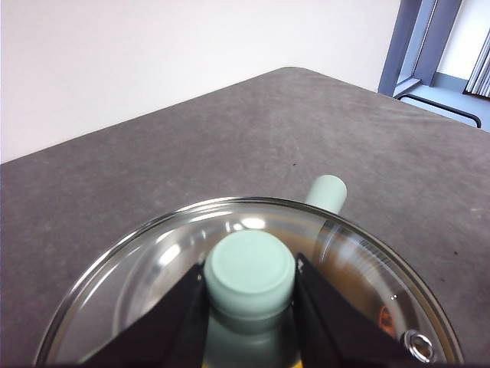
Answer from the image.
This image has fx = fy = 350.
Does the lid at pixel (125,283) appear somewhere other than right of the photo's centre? Yes.
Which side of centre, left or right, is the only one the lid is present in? Left.
